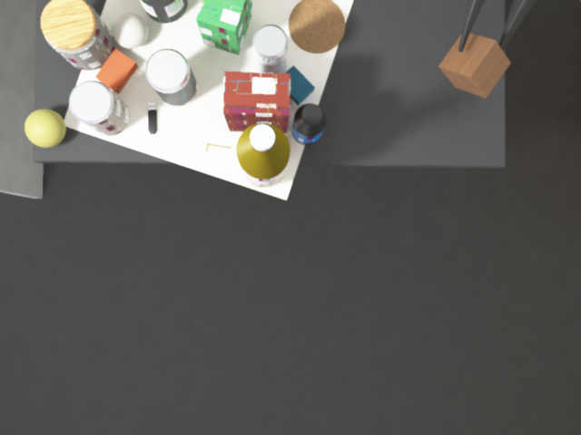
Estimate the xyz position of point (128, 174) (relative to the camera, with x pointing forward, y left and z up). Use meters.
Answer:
(1.926, 0.473, 0.126)

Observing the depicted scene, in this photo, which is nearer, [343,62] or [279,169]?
[279,169]

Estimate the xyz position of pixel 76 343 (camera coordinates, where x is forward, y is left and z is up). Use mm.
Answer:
(1902, 616, -362)

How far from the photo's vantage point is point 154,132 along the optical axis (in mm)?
1097

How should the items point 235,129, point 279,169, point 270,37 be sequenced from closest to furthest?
point 279,169
point 270,37
point 235,129

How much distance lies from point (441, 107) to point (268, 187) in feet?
1.069

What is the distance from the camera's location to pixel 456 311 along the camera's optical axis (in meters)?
1.942

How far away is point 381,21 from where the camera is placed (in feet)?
3.691

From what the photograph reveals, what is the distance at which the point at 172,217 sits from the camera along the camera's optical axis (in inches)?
75.79

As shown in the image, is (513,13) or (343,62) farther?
(343,62)

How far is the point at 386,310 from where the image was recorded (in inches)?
76.19

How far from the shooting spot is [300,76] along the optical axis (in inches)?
42.92

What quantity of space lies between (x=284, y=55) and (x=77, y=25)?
1.020 feet

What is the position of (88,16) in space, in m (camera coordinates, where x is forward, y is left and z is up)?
(0.983, 0.301, 0.299)

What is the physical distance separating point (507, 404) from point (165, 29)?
4.808ft

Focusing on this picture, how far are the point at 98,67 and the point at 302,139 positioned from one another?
36.1 cm

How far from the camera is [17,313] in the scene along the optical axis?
1.900 meters

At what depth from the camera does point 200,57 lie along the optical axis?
1111 millimetres

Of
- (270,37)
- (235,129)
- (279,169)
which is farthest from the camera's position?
(235,129)

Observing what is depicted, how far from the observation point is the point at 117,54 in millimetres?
1080

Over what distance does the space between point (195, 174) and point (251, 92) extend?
3.311 feet

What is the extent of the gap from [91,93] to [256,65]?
0.861 feet
